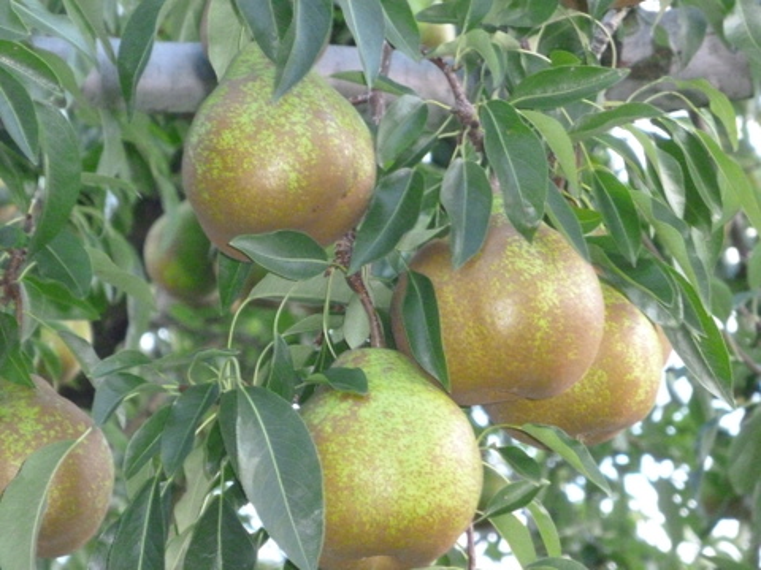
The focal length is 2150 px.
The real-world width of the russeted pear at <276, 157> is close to 8cm.
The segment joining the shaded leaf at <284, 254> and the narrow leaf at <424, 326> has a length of 7cm.
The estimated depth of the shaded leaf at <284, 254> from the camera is 90cm.
